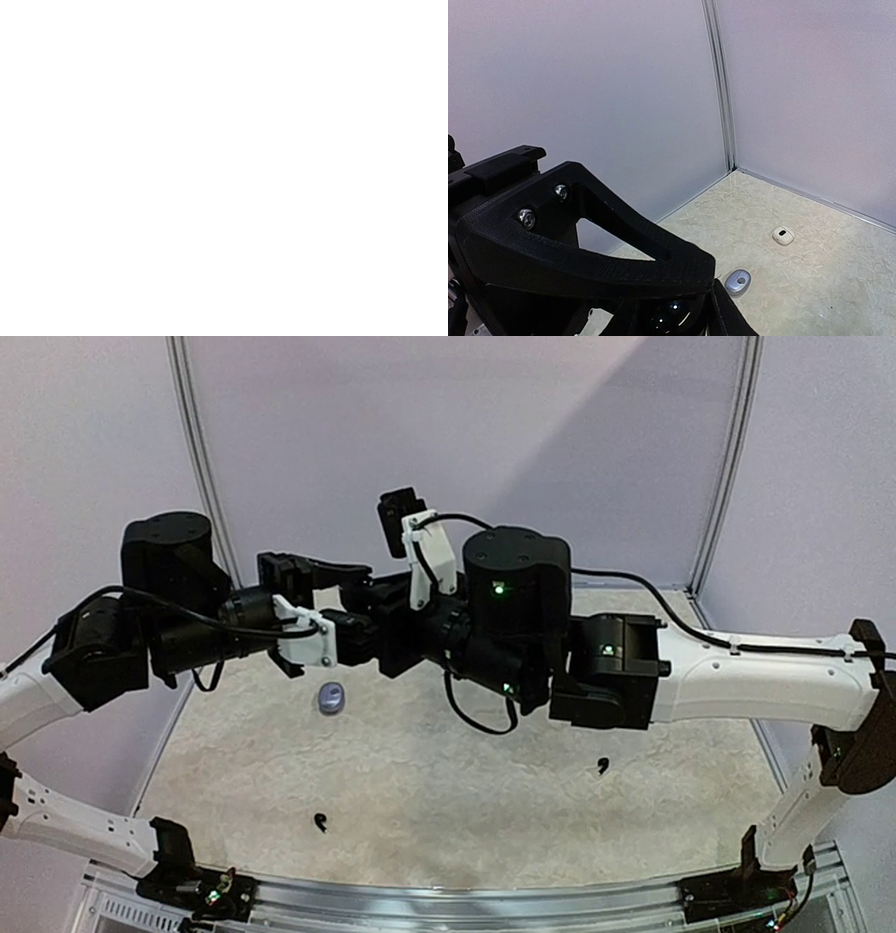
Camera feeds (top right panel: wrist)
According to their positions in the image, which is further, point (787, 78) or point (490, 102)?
point (787, 78)

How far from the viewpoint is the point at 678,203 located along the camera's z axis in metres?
0.805

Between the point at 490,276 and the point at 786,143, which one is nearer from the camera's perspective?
the point at 490,276

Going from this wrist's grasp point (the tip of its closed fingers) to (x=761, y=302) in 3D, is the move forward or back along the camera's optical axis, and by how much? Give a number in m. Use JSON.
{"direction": "forward", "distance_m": 0.315}

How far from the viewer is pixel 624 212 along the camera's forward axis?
0.091 meters

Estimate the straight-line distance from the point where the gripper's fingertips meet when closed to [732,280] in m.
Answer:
0.421

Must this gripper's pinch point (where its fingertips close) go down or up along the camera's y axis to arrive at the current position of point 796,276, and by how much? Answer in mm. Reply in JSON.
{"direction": "down", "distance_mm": 186}

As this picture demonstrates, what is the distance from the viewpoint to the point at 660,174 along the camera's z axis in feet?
2.376

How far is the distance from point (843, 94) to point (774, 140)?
0.904ft

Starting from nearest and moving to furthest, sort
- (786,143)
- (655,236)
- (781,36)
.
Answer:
(655,236) < (781,36) < (786,143)

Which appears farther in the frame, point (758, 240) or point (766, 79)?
point (766, 79)

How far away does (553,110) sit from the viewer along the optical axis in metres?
0.483

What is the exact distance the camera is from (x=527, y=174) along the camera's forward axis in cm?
9.4

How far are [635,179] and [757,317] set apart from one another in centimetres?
47.4

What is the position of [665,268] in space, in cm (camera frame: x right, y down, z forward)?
(-0.2, 3.2, 7.0)

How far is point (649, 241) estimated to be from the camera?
8.3 centimetres

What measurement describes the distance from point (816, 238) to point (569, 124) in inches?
26.12

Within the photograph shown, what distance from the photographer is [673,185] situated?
768 millimetres

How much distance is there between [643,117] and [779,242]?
480 millimetres

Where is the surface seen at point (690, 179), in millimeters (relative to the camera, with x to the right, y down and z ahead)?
(60, 42, 810)

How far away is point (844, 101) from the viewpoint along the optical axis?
1.535ft

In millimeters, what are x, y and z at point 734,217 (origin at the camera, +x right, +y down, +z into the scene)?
(174, 142, 651)

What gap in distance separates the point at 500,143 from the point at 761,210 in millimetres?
691

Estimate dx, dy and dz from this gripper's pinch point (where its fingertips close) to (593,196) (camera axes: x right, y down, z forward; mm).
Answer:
(-34, -40, 1)

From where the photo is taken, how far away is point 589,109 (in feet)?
1.753

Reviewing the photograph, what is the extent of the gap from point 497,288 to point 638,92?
0.591 metres

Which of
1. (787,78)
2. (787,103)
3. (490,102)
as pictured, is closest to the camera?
(490,102)
